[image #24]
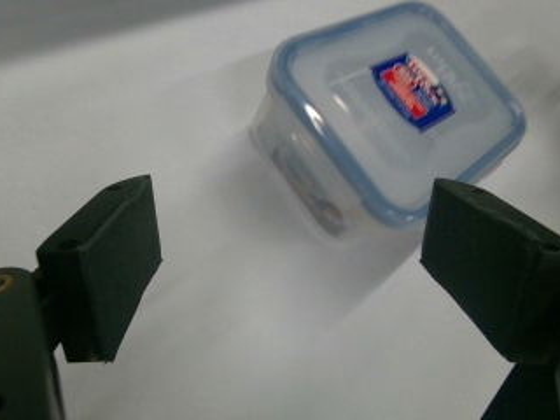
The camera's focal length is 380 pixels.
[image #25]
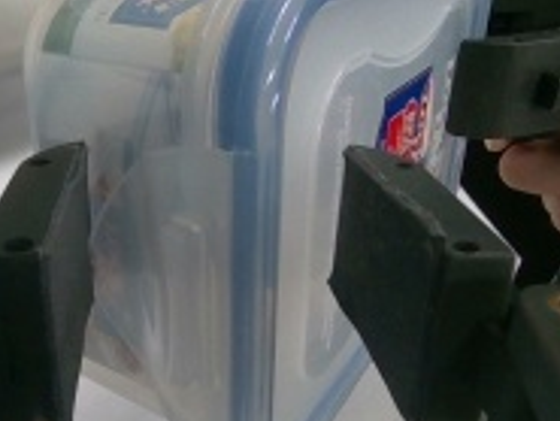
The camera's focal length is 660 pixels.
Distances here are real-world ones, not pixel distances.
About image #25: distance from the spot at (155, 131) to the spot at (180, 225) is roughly 0.7 inches
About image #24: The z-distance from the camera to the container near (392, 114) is 6.2 inches.
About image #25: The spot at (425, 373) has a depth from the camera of 3.4 inches.
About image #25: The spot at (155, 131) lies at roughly 4.4 inches from the camera.
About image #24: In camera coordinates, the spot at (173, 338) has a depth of 5.6 inches.
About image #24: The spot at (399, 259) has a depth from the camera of 7.7 inches.
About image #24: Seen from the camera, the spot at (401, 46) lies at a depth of 7.1 inches.
